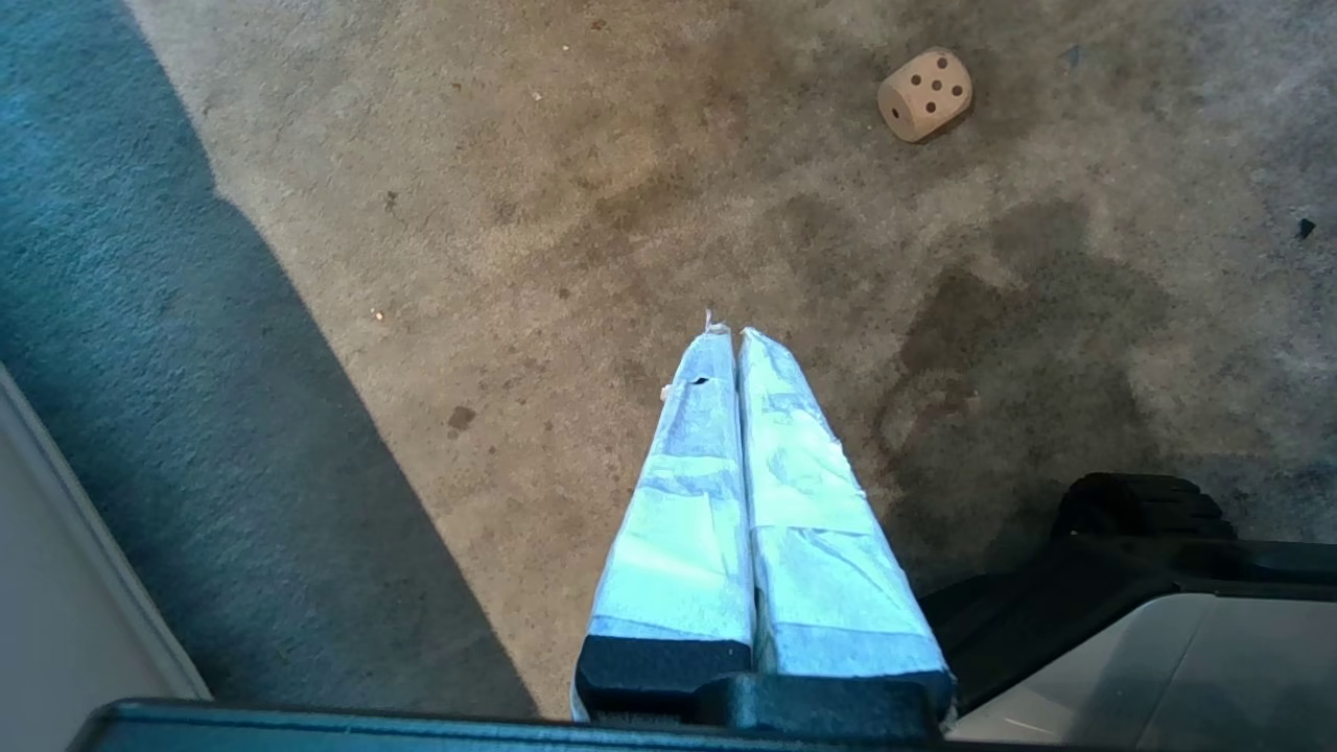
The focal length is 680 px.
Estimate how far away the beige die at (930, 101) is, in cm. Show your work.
Actual span ~ 5.2 cm
Edges: (905, 63), (945, 123)
Span in pixels = sqrt((945 - 905)**2 + (123 - 63)**2) = 72 px
Distance = focal length * actual span / span in pixels = 680 * 5.2 / 72 = 49.1 cm
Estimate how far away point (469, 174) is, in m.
0.553
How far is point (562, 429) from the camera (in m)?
0.582
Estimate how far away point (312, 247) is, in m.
0.566
